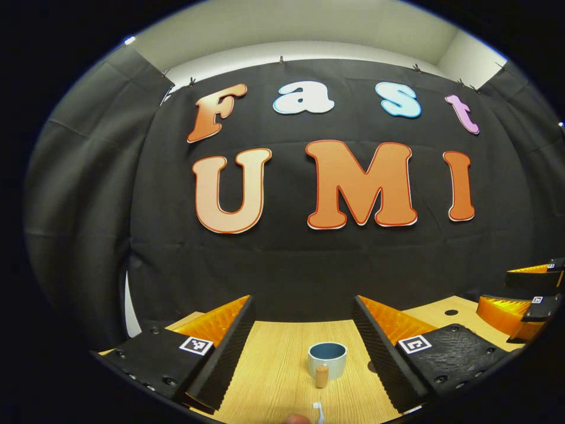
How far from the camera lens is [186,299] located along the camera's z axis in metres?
0.627

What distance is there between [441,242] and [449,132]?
1.668 feet

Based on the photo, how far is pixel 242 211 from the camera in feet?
1.979

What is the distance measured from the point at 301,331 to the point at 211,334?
0.566 metres

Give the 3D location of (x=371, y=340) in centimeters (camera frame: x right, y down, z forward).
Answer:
(5.1, 8.9, 7.9)

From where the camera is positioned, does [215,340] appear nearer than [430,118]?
Yes

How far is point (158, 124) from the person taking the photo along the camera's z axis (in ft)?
2.358

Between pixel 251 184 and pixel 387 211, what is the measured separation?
0.454m

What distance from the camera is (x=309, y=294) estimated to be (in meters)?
0.559

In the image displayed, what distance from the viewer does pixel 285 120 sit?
0.606m

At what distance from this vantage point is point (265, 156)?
1.977ft

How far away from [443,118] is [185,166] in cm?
109.3

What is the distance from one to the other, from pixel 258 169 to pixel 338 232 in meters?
0.345

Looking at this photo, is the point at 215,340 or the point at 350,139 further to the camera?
the point at 350,139

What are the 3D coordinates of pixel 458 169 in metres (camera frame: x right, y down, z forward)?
(0.642, -0.188, 0.451)

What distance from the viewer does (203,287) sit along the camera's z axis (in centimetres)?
61.7

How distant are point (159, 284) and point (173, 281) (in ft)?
0.314

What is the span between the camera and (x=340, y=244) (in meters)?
0.553

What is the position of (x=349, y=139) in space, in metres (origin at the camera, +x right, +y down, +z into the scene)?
(0.223, -0.284, 0.574)

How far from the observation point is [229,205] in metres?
0.615
